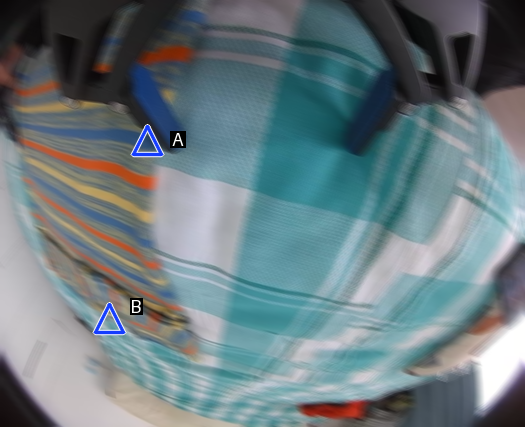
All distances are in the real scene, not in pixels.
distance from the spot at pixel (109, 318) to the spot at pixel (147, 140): 42.7 centimetres
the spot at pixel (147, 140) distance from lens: 10.2 centimetres
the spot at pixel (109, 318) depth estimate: 29.1 centimetres
